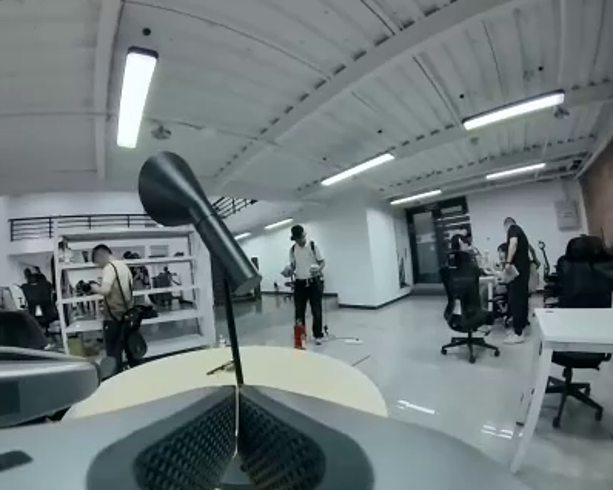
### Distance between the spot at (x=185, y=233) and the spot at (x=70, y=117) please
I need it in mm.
~2227 mm

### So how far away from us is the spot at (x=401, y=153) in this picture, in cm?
~390.2 cm

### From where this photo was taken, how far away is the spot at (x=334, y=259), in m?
~6.066 m

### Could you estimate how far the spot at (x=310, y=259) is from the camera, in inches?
~134.3 in

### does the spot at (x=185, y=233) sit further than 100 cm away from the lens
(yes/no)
yes

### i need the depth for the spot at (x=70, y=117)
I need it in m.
~1.497 m

